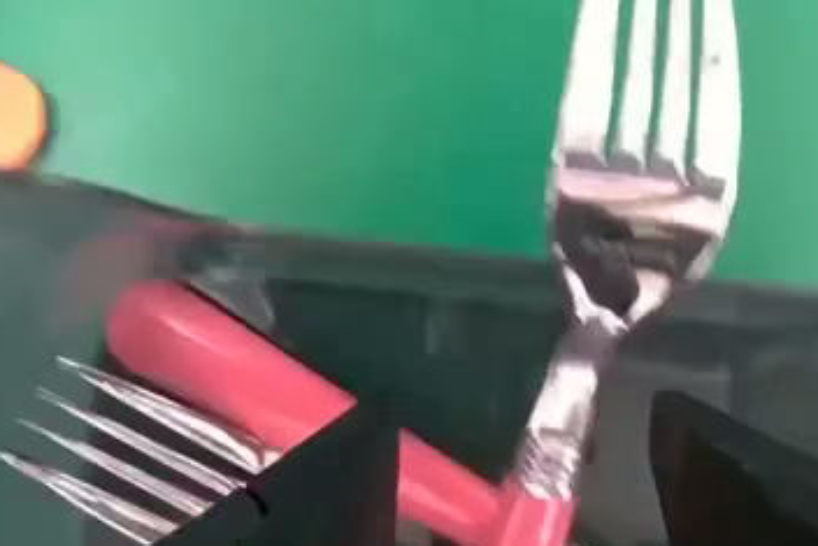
Lining my fingers up with the red handle at x=180, y=342 takes a sideways move of 6 cm to the left.
Along the gripper's pointing direction, the red handle at x=180, y=342 lies ahead of the fingertips by 4 cm.
